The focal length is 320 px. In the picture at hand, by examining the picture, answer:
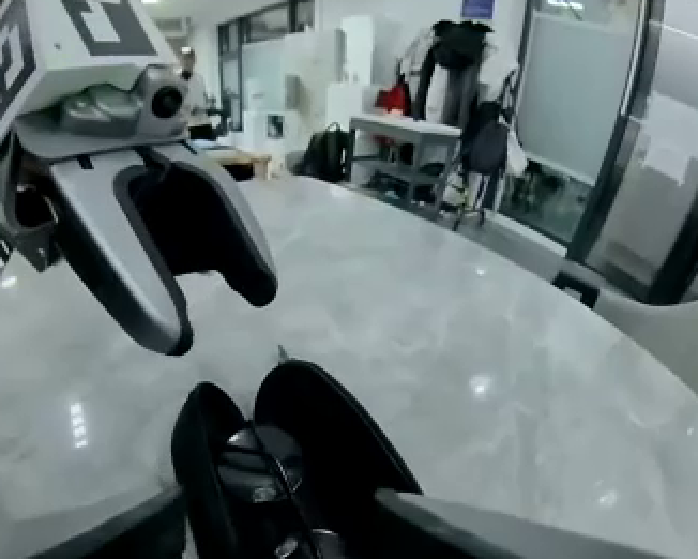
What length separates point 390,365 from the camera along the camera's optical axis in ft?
0.871

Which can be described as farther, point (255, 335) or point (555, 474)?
point (255, 335)

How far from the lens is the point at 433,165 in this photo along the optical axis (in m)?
2.891

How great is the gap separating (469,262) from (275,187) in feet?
1.342

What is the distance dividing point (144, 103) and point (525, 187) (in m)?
3.247

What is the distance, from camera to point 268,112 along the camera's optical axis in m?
4.841

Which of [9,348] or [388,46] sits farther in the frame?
[388,46]

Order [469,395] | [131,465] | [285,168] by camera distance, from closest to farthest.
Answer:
1. [131,465]
2. [469,395]
3. [285,168]

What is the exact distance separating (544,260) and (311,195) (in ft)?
8.051

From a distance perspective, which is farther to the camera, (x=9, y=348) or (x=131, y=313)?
(x=9, y=348)

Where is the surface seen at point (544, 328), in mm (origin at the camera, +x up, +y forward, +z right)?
(-49, 354, 225)

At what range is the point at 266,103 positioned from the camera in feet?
15.872

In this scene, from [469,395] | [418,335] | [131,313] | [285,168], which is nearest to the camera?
[131,313]

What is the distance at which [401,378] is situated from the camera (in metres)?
0.256

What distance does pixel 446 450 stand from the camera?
0.665ft

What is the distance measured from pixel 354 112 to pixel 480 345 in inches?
121.90

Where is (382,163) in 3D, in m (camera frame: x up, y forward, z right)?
(0.836, 2.370, 0.253)

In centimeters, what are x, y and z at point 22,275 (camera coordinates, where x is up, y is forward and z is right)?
(2.7, 30.6, -43.8)

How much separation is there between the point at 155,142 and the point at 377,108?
2997 millimetres

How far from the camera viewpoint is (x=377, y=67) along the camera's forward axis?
2.840 m

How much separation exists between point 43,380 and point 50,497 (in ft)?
0.378

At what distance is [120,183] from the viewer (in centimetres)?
11.7

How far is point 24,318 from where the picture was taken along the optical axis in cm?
23.9
